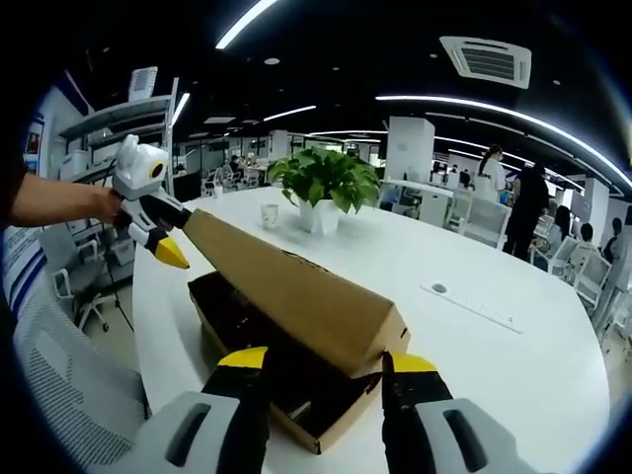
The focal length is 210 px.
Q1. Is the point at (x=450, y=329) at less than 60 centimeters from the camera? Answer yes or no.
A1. yes

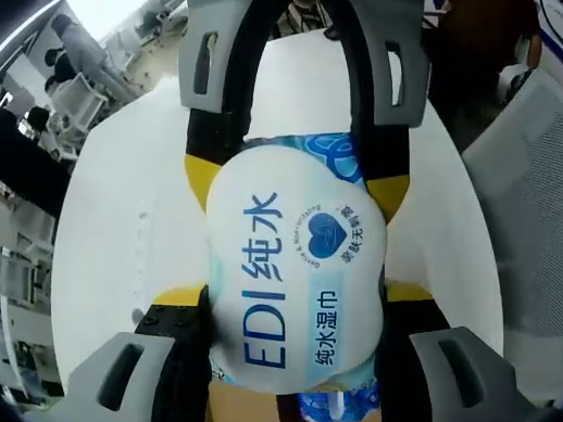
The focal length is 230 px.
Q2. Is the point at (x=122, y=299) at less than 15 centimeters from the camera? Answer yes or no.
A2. no

